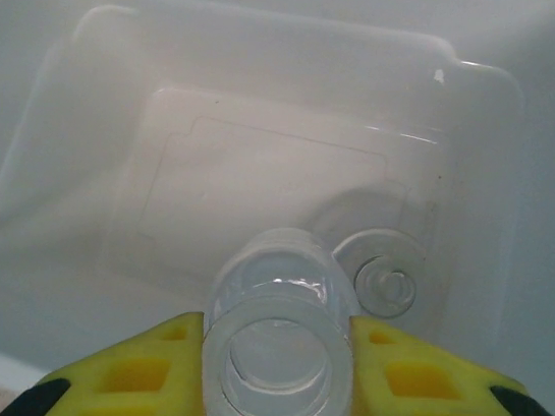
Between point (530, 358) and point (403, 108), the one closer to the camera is point (530, 358).
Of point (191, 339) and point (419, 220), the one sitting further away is point (419, 220).
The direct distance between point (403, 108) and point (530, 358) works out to 0.190 m.
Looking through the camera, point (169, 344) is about 0.076 m away.
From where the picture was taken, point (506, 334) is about 0.183 m away.
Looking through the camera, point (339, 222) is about 0.323 m away.
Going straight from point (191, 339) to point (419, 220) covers 0.271 m.
